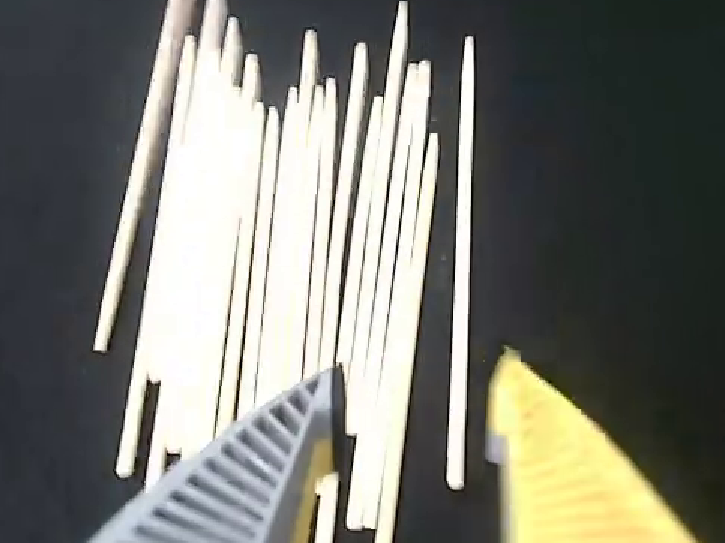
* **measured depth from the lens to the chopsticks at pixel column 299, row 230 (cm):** 28.7
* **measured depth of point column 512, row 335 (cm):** 26.5
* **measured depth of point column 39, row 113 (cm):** 32.0
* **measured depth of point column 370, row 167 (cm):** 29.8
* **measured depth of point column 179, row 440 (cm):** 25.6
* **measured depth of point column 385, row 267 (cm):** 27.9
